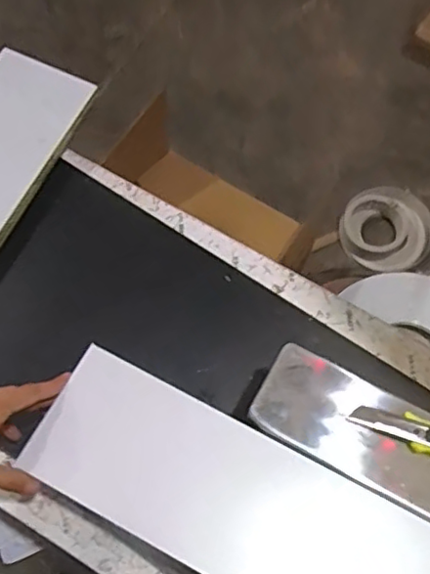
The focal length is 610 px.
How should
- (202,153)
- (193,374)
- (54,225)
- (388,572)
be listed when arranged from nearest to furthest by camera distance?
(388,572) → (193,374) → (54,225) → (202,153)

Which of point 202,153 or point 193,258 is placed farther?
point 202,153

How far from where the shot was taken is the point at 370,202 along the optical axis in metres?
1.705

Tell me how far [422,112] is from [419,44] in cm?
18.1

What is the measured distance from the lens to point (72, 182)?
80.9cm

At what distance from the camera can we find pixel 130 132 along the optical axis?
1.524 m

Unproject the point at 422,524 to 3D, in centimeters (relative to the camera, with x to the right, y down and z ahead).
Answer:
(19.3, 22.1, 55.2)

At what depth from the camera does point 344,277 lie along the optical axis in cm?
159.9

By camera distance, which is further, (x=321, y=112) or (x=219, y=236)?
(x=321, y=112)

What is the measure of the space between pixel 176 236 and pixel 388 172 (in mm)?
1209

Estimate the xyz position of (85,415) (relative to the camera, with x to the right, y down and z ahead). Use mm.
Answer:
(-128, 126, 589)

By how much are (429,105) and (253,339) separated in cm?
145.3

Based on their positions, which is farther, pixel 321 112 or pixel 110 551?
pixel 321 112

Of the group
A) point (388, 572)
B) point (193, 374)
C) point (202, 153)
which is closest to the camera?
point (388, 572)

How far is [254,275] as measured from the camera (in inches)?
29.83

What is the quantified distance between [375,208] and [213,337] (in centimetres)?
112.6

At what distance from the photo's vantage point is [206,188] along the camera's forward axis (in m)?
1.599

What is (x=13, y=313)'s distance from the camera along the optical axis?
69.2cm

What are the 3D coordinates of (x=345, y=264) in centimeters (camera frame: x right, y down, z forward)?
(35.3, -5.5, 170.6)

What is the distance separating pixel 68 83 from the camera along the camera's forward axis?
81.3cm

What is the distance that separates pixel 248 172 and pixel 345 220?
0.357m

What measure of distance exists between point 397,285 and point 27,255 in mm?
954

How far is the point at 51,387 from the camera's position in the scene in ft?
1.908
